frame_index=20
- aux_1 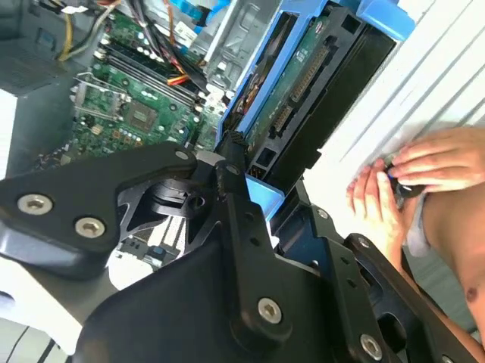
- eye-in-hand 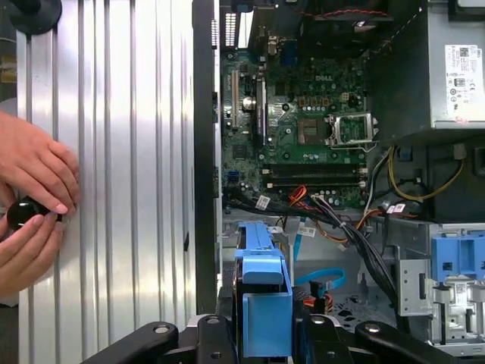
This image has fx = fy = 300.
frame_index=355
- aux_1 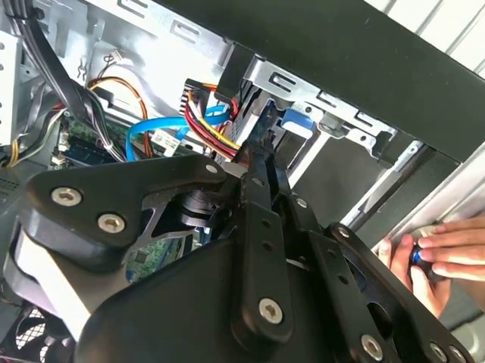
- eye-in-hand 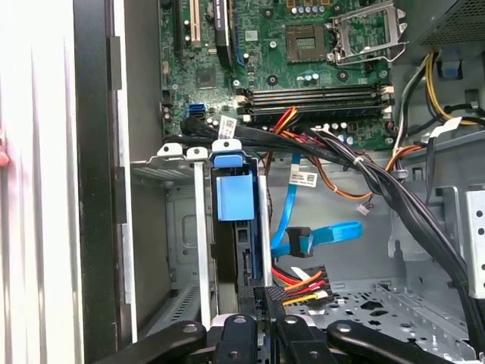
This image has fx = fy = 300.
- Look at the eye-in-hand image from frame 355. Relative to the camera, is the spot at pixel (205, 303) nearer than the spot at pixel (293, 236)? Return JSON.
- {"value": true}
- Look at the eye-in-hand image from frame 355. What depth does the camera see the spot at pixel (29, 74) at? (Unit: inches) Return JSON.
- {"value_in": 14}
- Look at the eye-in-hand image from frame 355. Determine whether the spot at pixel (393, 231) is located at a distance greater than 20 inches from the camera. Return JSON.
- {"value": false}
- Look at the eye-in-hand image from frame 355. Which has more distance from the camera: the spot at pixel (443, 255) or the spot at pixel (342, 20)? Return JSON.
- {"value": "spot at pixel (342, 20)"}
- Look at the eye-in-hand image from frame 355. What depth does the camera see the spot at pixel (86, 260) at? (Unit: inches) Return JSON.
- {"value_in": 6}
